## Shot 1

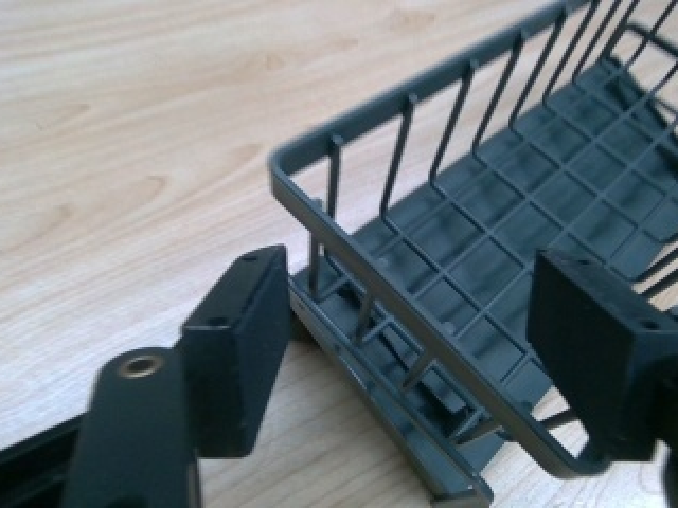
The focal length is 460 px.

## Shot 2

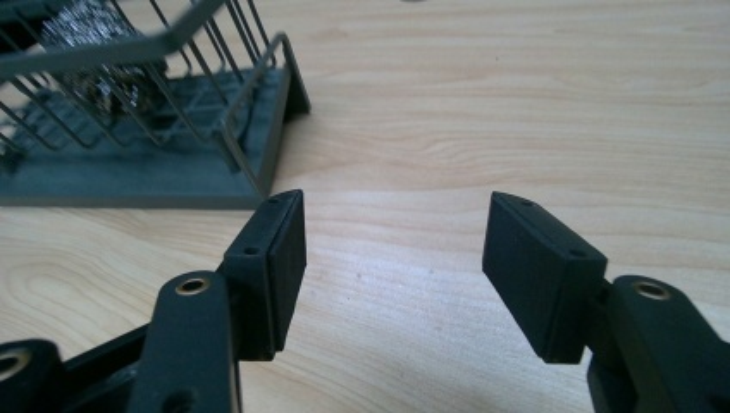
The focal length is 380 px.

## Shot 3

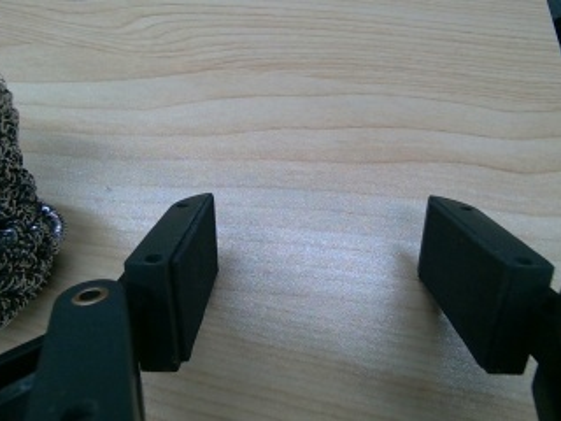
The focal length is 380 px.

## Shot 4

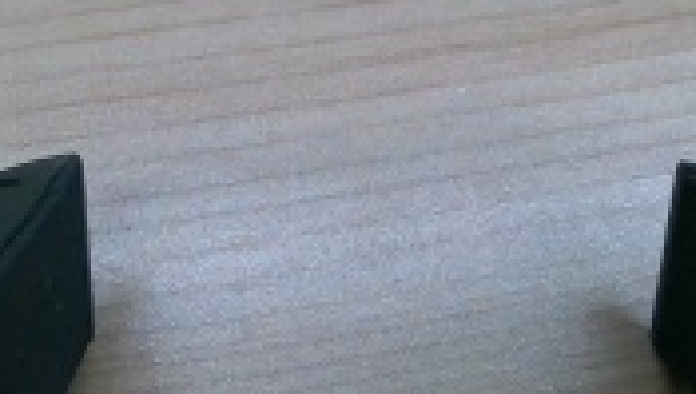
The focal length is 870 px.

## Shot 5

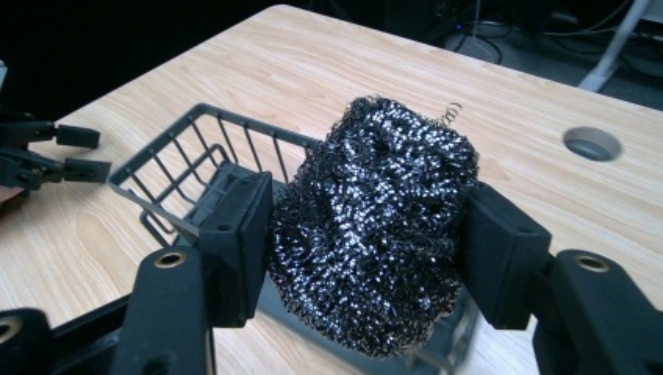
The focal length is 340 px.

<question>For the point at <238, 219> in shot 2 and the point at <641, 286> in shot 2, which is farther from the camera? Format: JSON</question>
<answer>{"answer": "point at <238, 219> in shot 2"}</answer>
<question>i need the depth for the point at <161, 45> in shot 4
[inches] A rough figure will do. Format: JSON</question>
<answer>{"answer_in": 5}</answer>
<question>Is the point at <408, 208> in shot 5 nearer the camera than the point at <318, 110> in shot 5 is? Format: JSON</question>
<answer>{"answer": true}</answer>
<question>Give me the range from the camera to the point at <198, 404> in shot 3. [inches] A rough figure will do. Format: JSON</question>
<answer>{"answer_in": 4}</answer>
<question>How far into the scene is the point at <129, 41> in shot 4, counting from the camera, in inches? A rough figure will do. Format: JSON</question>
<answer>{"answer_in": 5}</answer>
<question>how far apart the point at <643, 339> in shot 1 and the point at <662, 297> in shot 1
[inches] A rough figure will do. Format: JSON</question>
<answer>{"answer_in": 7}</answer>
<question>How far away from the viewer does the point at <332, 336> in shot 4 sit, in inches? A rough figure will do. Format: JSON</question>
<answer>{"answer_in": 4}</answer>
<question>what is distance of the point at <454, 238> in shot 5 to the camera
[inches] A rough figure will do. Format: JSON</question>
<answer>{"answer_in": 3}</answer>
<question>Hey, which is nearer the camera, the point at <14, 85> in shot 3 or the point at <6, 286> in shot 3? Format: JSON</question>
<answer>{"answer": "point at <6, 286> in shot 3"}</answer>
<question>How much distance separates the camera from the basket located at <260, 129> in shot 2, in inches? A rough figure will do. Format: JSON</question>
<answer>{"answer_in": 9}</answer>
